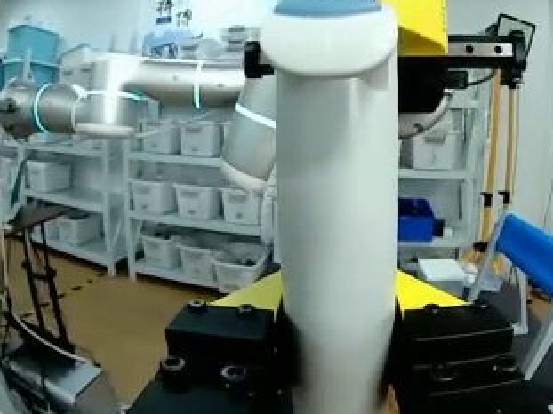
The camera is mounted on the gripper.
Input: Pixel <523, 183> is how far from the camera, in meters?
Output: 2.373 m
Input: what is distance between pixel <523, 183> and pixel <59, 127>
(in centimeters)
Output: 284.9 cm
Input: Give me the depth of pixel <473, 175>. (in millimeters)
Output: 1966 mm
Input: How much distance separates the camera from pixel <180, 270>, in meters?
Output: 2.646 m
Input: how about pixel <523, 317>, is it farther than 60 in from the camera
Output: nope
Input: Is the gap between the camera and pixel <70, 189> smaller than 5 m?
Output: yep
